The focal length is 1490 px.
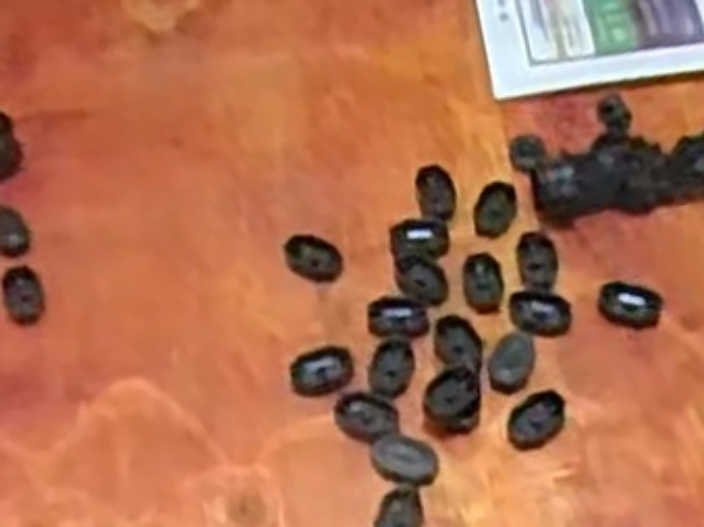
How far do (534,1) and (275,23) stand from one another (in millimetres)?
108

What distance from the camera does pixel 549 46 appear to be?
594mm

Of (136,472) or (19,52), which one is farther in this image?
(19,52)

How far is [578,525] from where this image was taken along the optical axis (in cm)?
47.6

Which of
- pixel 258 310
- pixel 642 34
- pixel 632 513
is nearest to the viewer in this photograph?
pixel 632 513

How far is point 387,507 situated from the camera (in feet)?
1.569

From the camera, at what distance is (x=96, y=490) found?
492mm

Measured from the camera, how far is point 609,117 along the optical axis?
1.881ft

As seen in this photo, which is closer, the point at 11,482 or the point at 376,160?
the point at 11,482

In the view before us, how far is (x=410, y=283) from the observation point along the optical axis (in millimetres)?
530

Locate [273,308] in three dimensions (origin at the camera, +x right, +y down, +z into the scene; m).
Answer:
(-0.028, 0.016, 0.531)

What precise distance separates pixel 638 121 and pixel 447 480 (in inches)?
6.71

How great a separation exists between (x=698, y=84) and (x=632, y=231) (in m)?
0.076

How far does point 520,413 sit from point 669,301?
77 millimetres

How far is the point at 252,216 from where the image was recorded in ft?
1.829

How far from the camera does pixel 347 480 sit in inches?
19.26

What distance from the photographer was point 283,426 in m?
0.502

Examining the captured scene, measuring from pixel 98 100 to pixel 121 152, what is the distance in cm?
3.0

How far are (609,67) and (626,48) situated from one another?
11 millimetres

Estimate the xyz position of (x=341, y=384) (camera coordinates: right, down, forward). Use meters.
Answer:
(-0.004, 0.041, 0.509)

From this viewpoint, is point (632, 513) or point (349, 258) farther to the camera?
point (349, 258)

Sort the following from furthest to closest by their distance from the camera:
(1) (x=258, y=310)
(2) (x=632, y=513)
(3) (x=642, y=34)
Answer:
(3) (x=642, y=34)
(1) (x=258, y=310)
(2) (x=632, y=513)

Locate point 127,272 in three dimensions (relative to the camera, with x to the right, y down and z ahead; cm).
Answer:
(-8.2, 0.3, 54.5)
